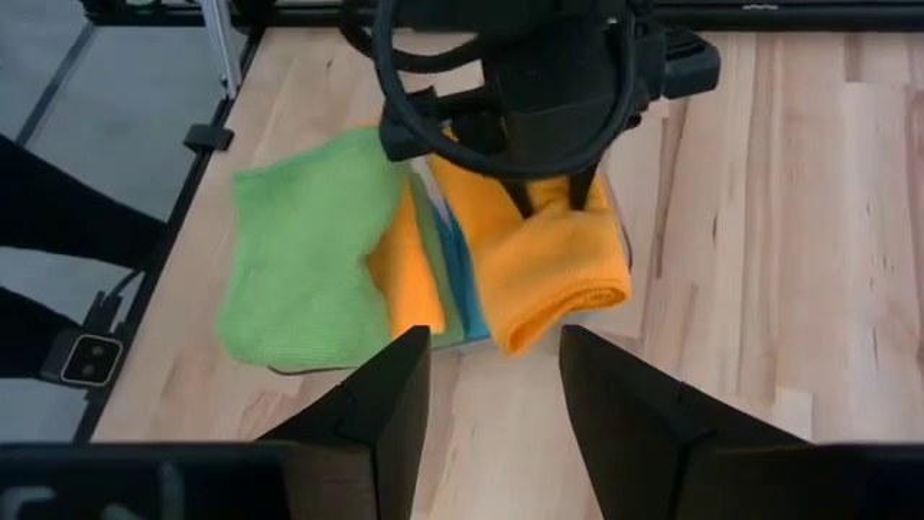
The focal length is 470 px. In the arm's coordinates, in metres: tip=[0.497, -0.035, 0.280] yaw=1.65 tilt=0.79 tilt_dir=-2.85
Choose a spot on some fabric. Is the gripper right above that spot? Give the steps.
Fabric: at (550, 267)
Going straight down, the gripper lands at: (545, 428)
Error right in the picture ≈ 0.013 m
Error up in the picture ≈ 0.084 m
Picture right, in the arm's axes = (cos(yaw), sin(yaw)) = (cos(1.65), sin(1.65)) = (-0.079, 0.997)
Picture up, in the arm's axes = (-sin(yaw), cos(yaw)) = (-0.997, -0.079)
Move = error right × picture right + error up × picture up = 0.013 × (-0.079, 0.997) + 0.084 × (-0.997, -0.079) = (-0.085, 0.006) m
Target = tip + move = (0.497, -0.035) + (-0.085, 0.006) = (0.412, -0.029) m
Distance to move = √((-0.085)² + 0.006²) = 0.085 m
Lined up (within 0.02 m)? 0.085 ≥ 0.02, so no
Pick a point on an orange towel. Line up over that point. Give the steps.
Orange towel: at (396, 260)
Going straight down, the gripper lands at: (545, 428)
Error right in the picture ≈ -0.088 m
Error up in the picture ≈ 0.101 m
Picture right, in the arm's axes = (cos(yaw), sin(yaw)) = (cos(1.65), sin(1.65)) = (-0.079, 0.997)
Picture up, in the arm's axes = (-sin(yaw), cos(yaw)) = (-0.997, -0.079)
Move = error right × picture right + error up × picture up = -0.088 × (-0.079, 0.997) + 0.101 × (-0.997, -0.079) = (-0.094, -0.096) m
Target = tip + move = (0.497, -0.035) + (-0.094, -0.096) = (0.403, -0.131) m
Distance to move = √((-0.094)² + (-0.096)²) = 0.134 m
Lined up before moving (within 0.02 m)? 0.134 ≥ 0.02, so no
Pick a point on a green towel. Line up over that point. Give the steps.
Green towel: at (303, 317)
Going straight down, the gripper lands at: (545, 428)
Error right in the picture ≈ -0.140 m
Error up in the picture ≈ 0.058 m
Picture right, in the arm's axes = (cos(yaw), sin(yaw)) = (cos(1.65), sin(1.65)) = (-0.079, 0.997)
Picture up, in the arm's axes = (-sin(yaw), cos(yaw)) = (-0.997, -0.079)
Move = error right × picture right + error up × picture up = -0.140 × (-0.079, 0.997) + 0.058 × (-0.997, -0.079) = (-0.047, -0.144) m
Target = tip + move = (0.497, -0.035) + (-0.047, -0.144) = (0.450, -0.179) m
Distance to move = √((-0.047)² + (-0.144)²) = 0.151 m
Lined up before moving (within 0.02 m)? 0.151 ≥ 0.02, so no
